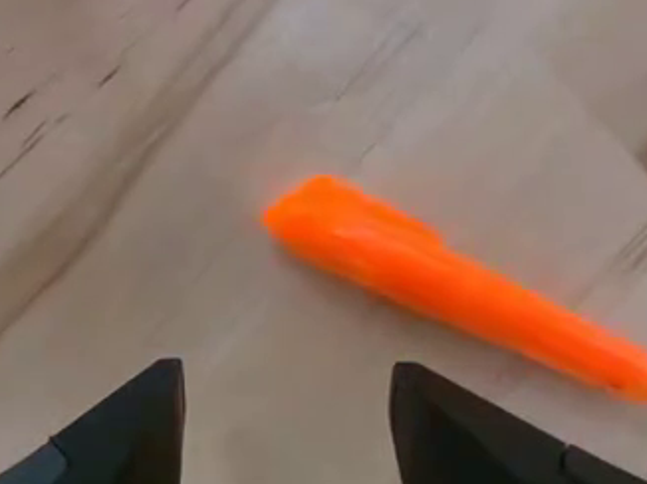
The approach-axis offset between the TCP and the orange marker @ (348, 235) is 0.6 inches.
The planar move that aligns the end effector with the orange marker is 0.4 inches to the right and 1.0 inches up.
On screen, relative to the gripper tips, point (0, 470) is lower.
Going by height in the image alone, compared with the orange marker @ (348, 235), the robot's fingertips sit lower.
